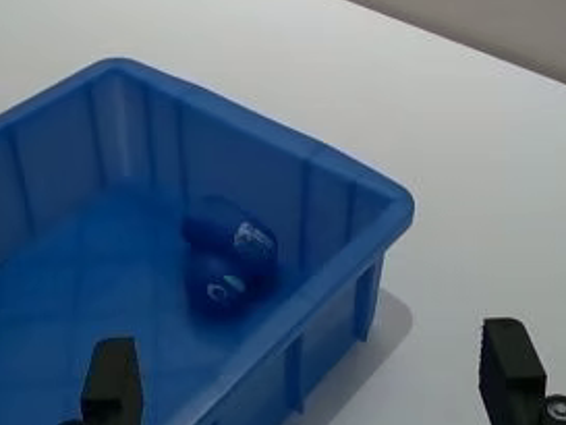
> The point at (560, 330) is how far from the camera?
About 0.371 m
> The point at (301, 374) is how far from the camera?
About 0.313 m
> The point at (330, 328) is how far from the camera?
About 0.327 m
> The point at (469, 272) is how far from the camera?
About 0.396 m
> The point at (535, 397) is how far from the camera?
About 0.160 m
